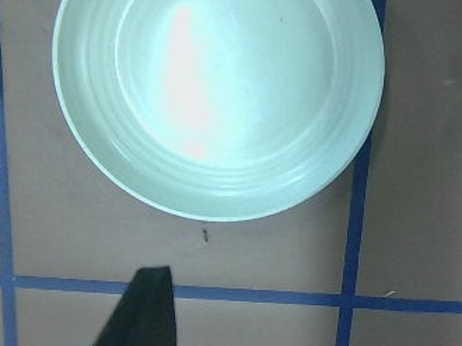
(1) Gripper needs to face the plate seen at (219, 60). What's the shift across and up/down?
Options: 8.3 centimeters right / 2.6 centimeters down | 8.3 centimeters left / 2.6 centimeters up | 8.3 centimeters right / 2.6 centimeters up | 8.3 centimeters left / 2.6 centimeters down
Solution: 8.3 centimeters left / 2.6 centimeters up
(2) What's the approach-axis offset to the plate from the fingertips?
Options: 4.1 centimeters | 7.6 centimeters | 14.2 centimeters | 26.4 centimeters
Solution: 26.4 centimeters
